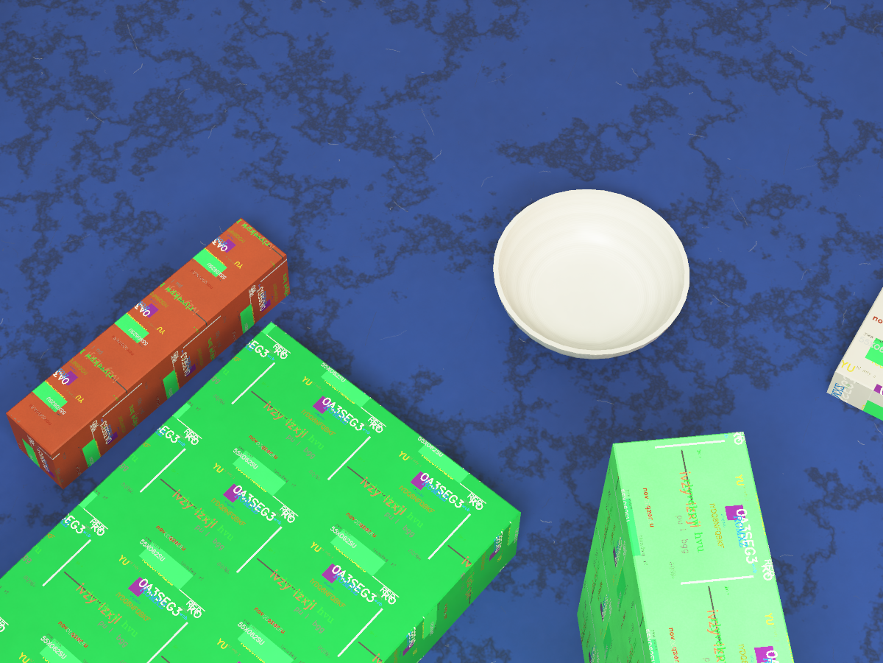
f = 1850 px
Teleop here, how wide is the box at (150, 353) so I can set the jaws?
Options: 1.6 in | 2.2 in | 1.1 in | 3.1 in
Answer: 2.2 in
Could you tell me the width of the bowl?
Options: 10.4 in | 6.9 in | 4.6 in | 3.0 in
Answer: 4.6 in
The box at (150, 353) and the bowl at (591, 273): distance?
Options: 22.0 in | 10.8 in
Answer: 10.8 in
